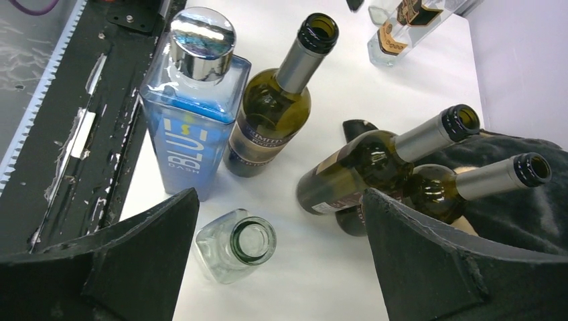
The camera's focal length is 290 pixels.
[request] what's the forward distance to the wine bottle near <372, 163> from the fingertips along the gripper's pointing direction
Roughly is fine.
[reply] 0.11 m.
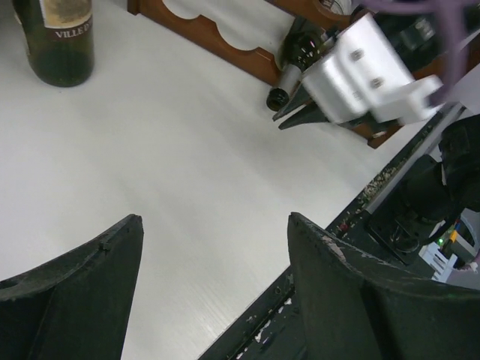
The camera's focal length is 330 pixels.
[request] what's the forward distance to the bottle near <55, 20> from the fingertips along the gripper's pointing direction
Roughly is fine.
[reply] 0.24 m.
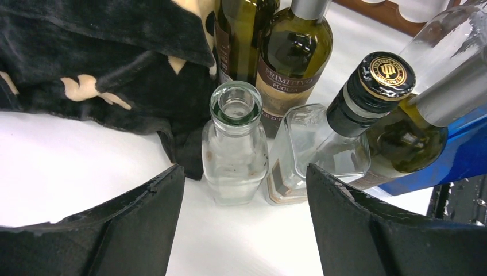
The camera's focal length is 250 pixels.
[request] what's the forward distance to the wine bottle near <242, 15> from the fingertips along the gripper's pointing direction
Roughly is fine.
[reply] 0.18 m.
